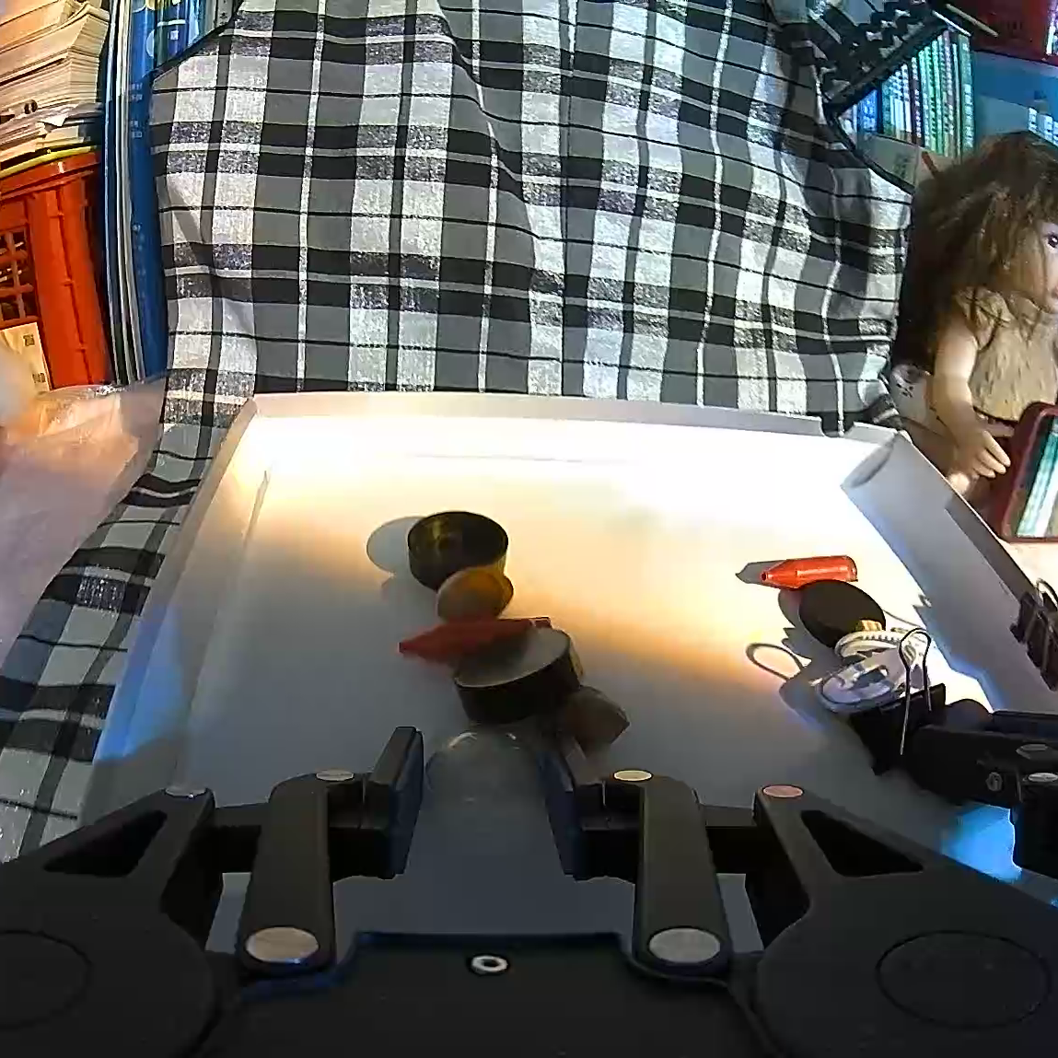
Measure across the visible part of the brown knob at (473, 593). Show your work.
Real span ≈ 2.3 cm
Endpoints: (437, 599), (512, 588)
Span in pixels = √((512 - 437)² + (599 - 588)²) = 76 px
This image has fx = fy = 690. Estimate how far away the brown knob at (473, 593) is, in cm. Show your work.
Depth = focal length × real span / span in pixels = 690 × 2.3 / 76 = 20.9 cm
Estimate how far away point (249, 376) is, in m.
0.296
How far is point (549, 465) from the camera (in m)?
0.280
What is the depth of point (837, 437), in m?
0.290
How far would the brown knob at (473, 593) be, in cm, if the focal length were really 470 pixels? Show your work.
Depth = focal length × real span / span in pixels = 470 × 2.3 / 76 = 14.2 cm
